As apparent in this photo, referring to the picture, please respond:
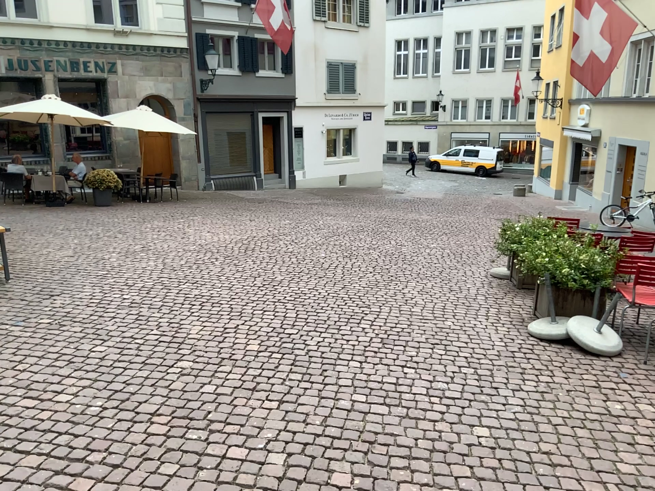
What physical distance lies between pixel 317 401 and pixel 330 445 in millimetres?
497

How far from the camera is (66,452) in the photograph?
8.61 feet

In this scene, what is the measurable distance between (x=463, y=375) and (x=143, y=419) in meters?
2.17

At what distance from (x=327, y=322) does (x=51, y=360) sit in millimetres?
2236

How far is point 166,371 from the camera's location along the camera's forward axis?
12.0 feet

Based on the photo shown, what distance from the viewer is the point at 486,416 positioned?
10.7 feet

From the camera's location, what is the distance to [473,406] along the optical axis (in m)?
3.38

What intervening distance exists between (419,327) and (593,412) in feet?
5.66

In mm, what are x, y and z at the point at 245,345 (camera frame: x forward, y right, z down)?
(4207, -594, 773)

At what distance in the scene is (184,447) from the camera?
273 centimetres

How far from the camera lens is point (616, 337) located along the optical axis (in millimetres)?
4625

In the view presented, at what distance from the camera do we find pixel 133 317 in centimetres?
476

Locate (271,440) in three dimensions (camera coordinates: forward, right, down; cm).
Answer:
(284, -27, 102)

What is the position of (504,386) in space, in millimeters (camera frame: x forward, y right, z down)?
(3705, 1246, 961)

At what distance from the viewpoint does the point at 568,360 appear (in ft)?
13.9

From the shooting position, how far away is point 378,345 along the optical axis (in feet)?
14.4

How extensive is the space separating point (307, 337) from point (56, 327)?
80.4 inches
